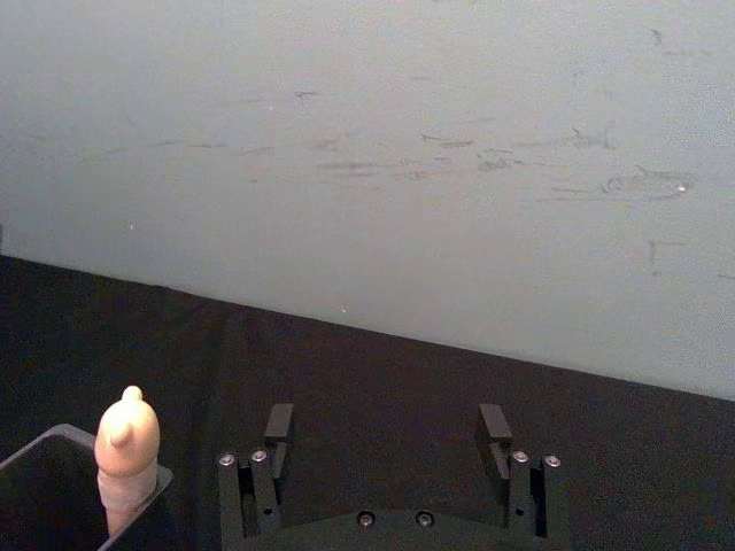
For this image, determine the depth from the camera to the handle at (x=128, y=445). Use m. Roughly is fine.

roughly 0.12 m

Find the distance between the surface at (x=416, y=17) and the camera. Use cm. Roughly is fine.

roughly 31 cm

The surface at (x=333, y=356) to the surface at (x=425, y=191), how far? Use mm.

roughly 165 mm

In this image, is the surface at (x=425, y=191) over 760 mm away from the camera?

no

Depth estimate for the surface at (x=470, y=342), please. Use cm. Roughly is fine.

roughly 41 cm

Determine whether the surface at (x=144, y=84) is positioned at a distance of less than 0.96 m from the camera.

yes

